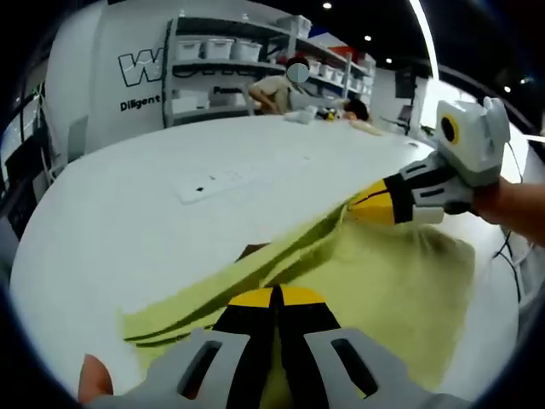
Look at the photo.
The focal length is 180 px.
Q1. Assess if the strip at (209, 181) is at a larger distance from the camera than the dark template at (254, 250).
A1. Yes.

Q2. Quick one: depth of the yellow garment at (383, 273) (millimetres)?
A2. 130 millimetres.

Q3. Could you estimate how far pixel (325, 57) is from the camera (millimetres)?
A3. 2398 millimetres.

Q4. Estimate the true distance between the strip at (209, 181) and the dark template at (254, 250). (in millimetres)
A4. 152 millimetres.

